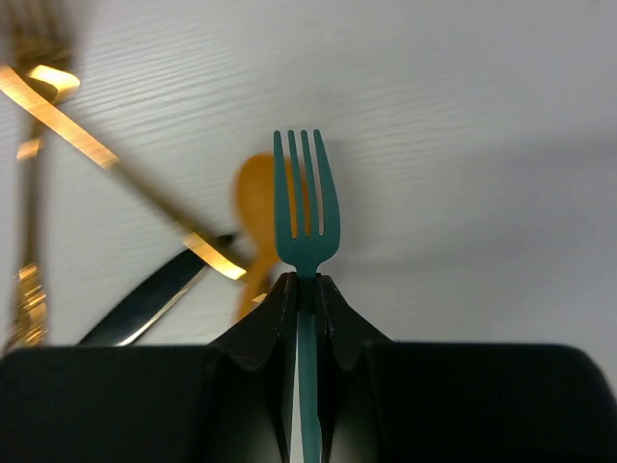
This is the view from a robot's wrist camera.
1. Guess how far the surface at x=552, y=173 is from the lens. I need it in metres.
Approximately 0.16 m.
2. How far away from the viewer does the surface at x=299, y=179 sit? I need it in metres.
Around 0.14 m.
3. Is the surface at x=465, y=132 less than 0.26 m out from the lens? (yes/no)
yes
4. Guess how far the surface at x=222, y=291 is from the lens. I need it in metres.
It's 0.17 m away.
5. Need depth of the surface at x=260, y=275 from the camera. I need it in metres.
Looks like 0.16 m.
